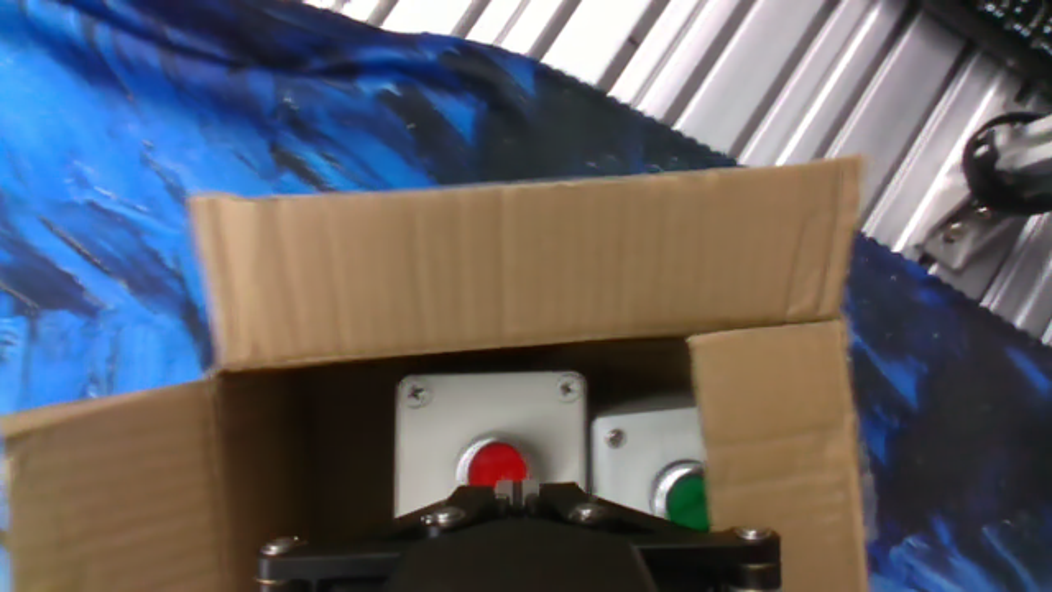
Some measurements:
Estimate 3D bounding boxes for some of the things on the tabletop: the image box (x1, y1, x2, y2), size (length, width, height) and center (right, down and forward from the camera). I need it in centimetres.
metal bracket: [922, 201, 1016, 270], [3.3, 2.7, 2.1], [23.5, -3.2, 40.0] cm

